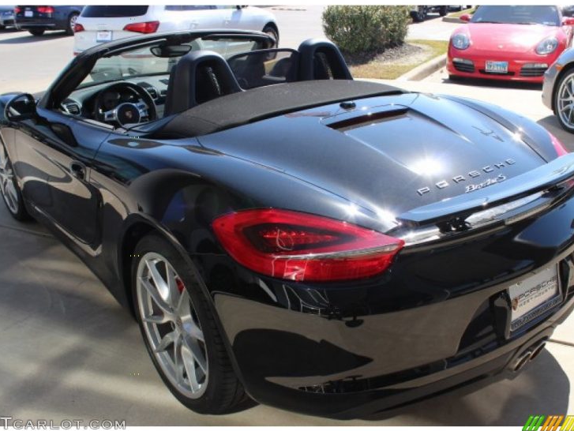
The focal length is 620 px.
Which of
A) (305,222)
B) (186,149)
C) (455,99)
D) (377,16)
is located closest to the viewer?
(305,222)

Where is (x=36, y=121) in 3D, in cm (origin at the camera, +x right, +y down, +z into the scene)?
(-149, -56, 371)

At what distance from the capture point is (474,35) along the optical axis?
9.84 meters

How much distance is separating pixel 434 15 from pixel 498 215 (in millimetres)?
24758

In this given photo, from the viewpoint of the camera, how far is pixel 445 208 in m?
2.03

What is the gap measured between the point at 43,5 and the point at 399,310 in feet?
61.2

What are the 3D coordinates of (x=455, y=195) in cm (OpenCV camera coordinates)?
(58, -7, 217)

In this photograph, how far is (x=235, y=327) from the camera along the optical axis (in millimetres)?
2094

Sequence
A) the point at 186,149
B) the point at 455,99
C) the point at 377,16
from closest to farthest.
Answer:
the point at 186,149 < the point at 455,99 < the point at 377,16

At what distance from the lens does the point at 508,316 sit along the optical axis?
213cm

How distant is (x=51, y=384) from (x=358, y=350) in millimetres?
1588

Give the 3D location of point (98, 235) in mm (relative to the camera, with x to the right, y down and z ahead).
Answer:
(-915, 98, 3031)

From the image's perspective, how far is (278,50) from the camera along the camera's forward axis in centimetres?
356

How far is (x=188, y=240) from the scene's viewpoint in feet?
7.30

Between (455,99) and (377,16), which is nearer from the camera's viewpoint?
(455,99)

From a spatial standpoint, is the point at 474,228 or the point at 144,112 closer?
the point at 474,228

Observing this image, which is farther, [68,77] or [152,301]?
[68,77]

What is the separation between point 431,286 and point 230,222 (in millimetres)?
685

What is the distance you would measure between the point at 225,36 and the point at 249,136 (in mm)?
1862

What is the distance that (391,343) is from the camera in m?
1.95

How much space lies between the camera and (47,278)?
151 inches

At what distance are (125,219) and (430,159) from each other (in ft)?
4.21

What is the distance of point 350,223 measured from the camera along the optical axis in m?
1.98
